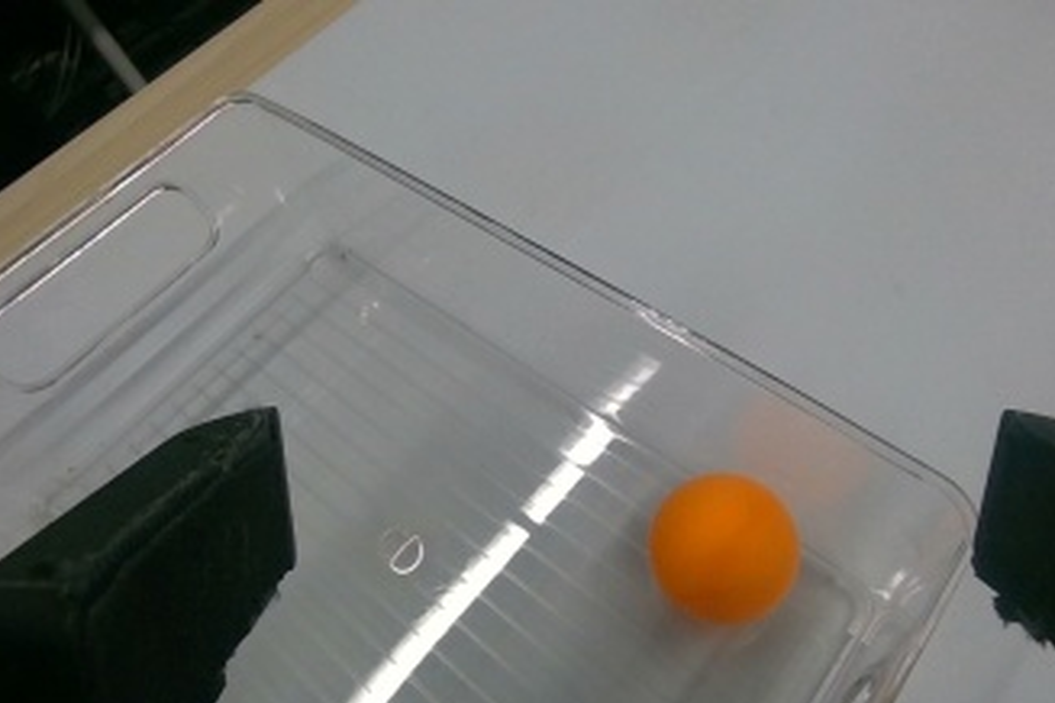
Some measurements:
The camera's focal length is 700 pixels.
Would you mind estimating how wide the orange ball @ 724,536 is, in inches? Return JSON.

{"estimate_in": 1.5}

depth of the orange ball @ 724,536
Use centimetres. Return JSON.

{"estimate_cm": 17.8}

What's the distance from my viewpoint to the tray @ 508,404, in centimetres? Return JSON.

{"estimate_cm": 25.4}

